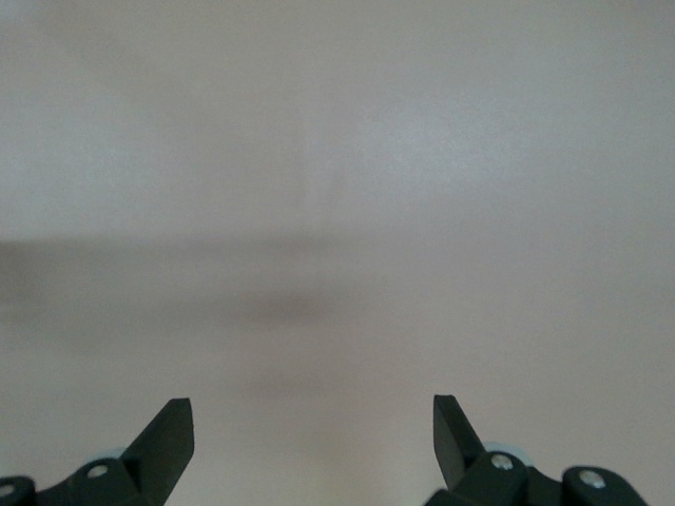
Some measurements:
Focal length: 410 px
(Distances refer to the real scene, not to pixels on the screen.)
need distance the spot at (x=554, y=119) to the spot at (x=435, y=238)
No need to be exact. Use a full sentence.
Between the spot at (x=554, y=119) and the spot at (x=435, y=238), the distance is 0.23 m.
i need the depth for the spot at (x=435, y=238)
No need to be exact. Use a full sentence.
The spot at (x=435, y=238) has a depth from the camera of 0.59 m.
How far is the spot at (x=575, y=427) from me, looking through this camera? No need to be exact. Use a full sentence.
The distance between the lens and the spot at (x=575, y=427) is 0.62 m.
Along the viewing direction, how far away is the spot at (x=345, y=399)? No need to be exact. Use a full sentence.
The camera is separated from the spot at (x=345, y=399) by 0.64 m.
